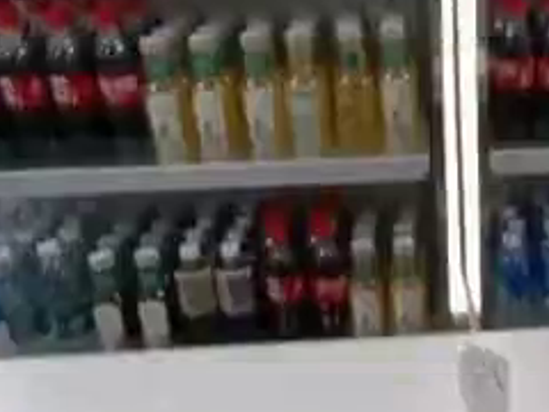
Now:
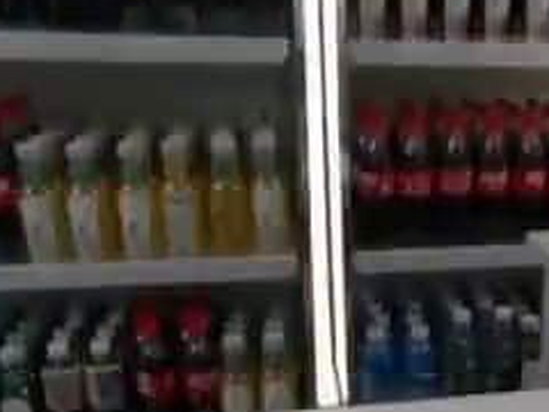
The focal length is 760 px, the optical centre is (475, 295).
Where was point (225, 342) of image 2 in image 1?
[354, 246]
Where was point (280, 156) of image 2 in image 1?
[409, 45]
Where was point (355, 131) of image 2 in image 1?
[491, 14]
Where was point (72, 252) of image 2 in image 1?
[199, 153]
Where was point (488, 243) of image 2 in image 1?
out of view
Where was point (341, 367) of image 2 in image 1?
[474, 275]
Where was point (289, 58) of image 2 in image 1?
out of view
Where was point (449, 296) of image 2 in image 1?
out of view
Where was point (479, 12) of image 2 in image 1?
out of view
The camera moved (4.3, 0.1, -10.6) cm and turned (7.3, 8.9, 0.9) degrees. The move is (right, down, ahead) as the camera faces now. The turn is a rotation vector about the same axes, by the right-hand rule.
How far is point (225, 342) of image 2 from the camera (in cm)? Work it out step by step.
Same point in image 1: (354, 246)
Lens distortion: small
With the camera's turn undone = (354, 246) rotated by (-7.3, -8.9, -0.9) degrees = (229, 346)
Parallax in x = 229 − 225 = 4 px, too small to triangulate
Estimated depth ≈ 133.8 cm
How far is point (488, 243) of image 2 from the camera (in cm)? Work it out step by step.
Same point in image 1: out of view, so can't triangulate
Estimated depth ≈ 138.2 cm
